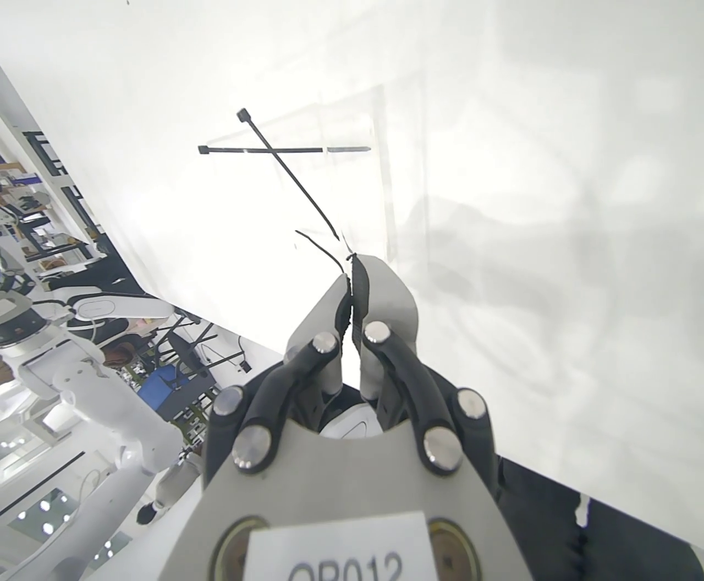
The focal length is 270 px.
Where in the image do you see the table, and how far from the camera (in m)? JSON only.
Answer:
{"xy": [522, 164], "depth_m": 0.105}

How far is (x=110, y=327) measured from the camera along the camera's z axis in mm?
2042

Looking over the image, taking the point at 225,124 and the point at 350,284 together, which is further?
the point at 225,124

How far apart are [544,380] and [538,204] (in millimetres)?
101

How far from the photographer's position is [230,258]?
0.289 meters

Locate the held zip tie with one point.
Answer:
(323, 250)

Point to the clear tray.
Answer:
[386,164]

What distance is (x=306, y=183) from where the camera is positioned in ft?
0.570

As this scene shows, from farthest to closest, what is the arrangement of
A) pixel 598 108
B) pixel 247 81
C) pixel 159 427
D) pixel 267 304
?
pixel 159 427 > pixel 267 304 > pixel 247 81 > pixel 598 108

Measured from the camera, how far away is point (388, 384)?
8.0 centimetres

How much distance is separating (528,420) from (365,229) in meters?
0.163

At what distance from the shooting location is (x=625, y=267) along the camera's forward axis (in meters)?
0.102

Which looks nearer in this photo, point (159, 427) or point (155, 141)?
point (155, 141)

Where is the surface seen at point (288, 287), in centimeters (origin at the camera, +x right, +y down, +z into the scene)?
(-6.7, 0.9, 24.7)

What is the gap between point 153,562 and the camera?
347 mm

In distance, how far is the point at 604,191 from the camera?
9.5 centimetres

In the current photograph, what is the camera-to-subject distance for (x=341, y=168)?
0.153 m

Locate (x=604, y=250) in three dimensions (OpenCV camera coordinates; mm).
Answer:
(103, -12, 103)

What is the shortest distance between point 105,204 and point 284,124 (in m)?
0.542

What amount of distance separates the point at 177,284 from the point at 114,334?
2.401 m
